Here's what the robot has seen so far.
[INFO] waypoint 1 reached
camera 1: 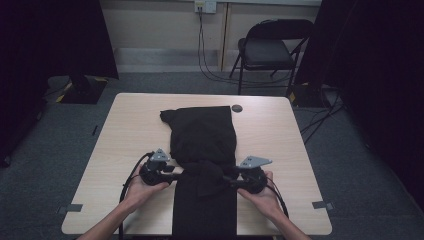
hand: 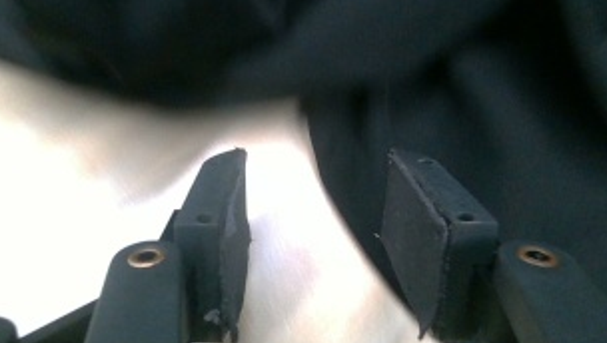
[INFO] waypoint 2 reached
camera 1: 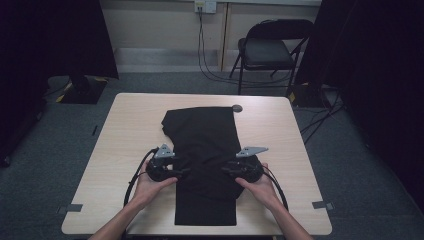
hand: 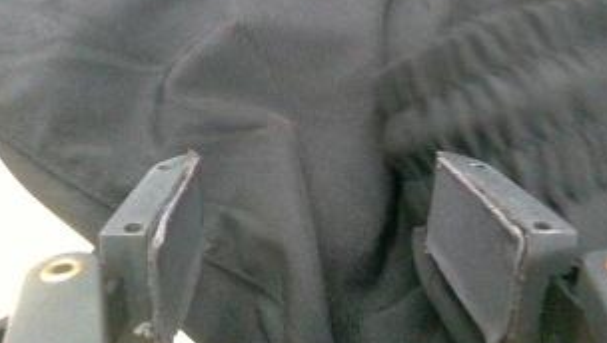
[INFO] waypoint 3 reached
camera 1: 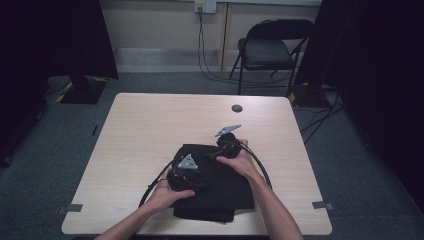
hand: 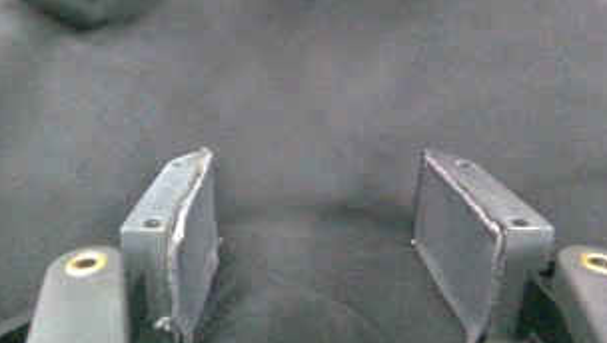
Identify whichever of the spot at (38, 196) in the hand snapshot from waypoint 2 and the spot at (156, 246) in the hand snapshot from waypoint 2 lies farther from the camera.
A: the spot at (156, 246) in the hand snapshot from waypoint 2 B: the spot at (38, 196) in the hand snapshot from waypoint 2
B

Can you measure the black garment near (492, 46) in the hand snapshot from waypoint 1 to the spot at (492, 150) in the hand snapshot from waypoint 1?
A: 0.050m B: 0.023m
A

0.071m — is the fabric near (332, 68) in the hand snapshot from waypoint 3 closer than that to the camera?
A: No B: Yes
A

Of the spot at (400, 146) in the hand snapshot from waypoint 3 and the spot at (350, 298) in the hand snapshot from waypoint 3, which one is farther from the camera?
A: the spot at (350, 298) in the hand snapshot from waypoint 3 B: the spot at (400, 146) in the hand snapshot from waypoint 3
B

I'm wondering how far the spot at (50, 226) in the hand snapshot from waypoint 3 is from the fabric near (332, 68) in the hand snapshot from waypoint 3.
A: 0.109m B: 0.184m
A

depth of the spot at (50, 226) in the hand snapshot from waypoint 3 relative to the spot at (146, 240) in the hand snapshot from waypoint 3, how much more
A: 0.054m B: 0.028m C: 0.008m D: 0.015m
B

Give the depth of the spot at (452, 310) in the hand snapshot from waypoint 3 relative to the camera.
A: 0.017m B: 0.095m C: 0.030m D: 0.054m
B

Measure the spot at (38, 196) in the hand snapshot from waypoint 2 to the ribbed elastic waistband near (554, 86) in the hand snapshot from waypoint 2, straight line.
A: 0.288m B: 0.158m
B

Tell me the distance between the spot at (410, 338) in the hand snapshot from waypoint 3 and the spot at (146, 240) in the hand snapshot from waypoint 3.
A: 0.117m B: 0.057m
B

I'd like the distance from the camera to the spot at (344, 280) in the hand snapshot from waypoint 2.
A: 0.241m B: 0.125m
B

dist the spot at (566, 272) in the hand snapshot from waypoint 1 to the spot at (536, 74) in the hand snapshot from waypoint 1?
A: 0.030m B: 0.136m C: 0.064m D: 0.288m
B

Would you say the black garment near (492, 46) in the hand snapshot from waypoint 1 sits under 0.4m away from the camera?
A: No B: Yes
B

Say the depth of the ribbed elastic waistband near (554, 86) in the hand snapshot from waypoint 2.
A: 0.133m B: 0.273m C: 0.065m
A

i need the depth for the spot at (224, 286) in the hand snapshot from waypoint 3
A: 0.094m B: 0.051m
A

